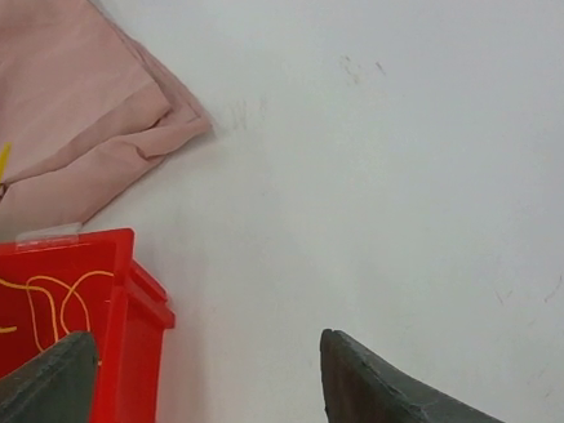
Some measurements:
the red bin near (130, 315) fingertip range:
183 millimetres
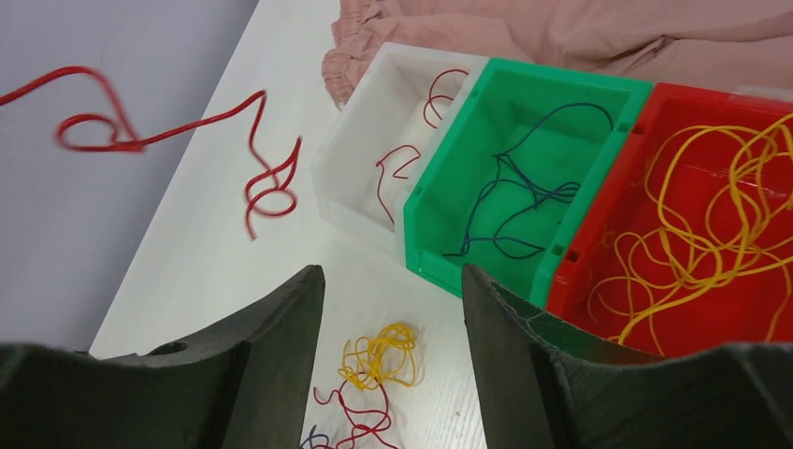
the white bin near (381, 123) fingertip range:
298 millimetres
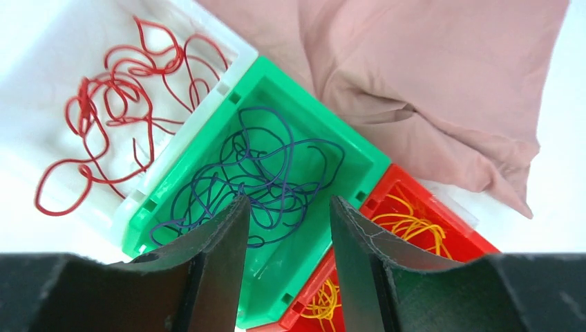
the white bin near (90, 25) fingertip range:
197 millimetres
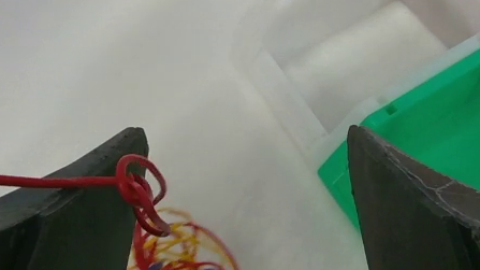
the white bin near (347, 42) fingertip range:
304 millimetres
